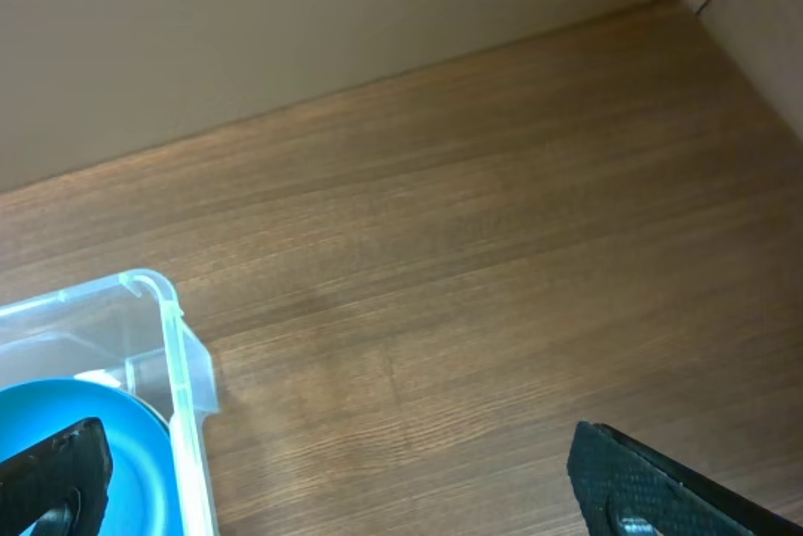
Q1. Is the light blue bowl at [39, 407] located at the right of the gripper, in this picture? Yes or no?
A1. no

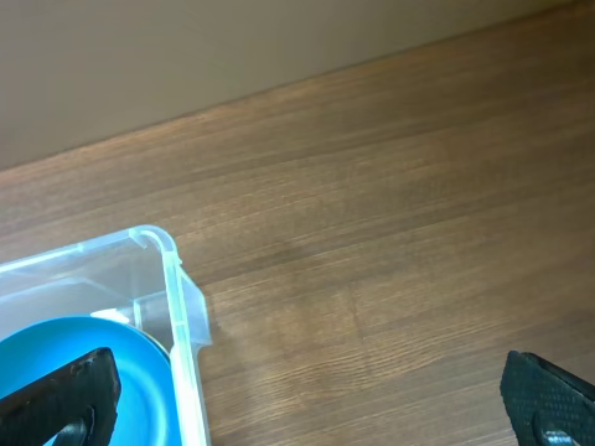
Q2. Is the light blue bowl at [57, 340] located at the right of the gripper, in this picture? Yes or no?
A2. no

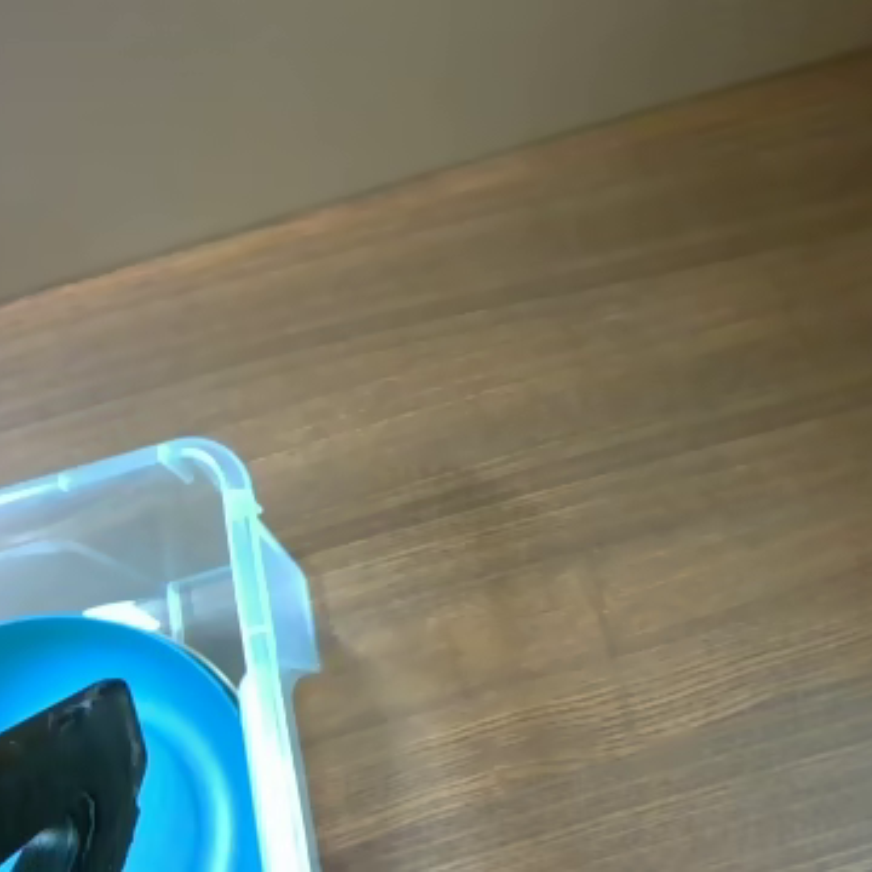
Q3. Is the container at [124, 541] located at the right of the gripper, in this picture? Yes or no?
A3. no

